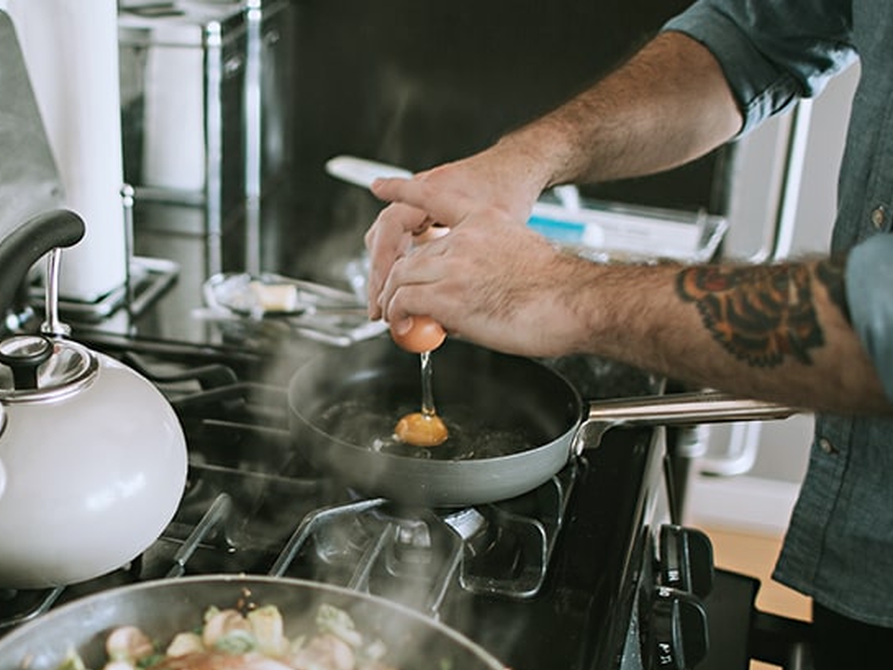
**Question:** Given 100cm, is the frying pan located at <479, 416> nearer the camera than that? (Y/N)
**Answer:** N

